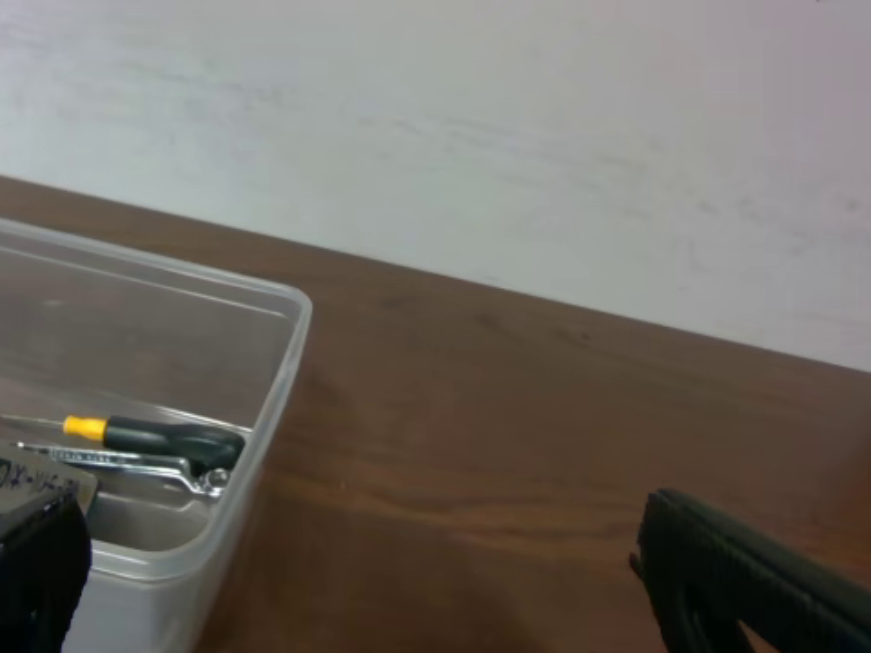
How far forward along the tool axis does the container seen at (53, 325) sit relative to the gripper's fingertips?
A. 36.3cm
B. 24.2cm
C. 16.2cm
B. 24.2cm
L/R offset to the container seen at (53, 325) from the tips?
A. 17.8cm right
B. 17.8cm left
B. 17.8cm left
Horizontal alignment with the screwdriver seen at (209, 445) requires moving which way, left or right?
A. left
B. right
A. left
Distance from the jaw tips to the screwdriver seen at (209, 445) along the approach axis?
A. 19.4cm
B. 30.3cm
A. 19.4cm
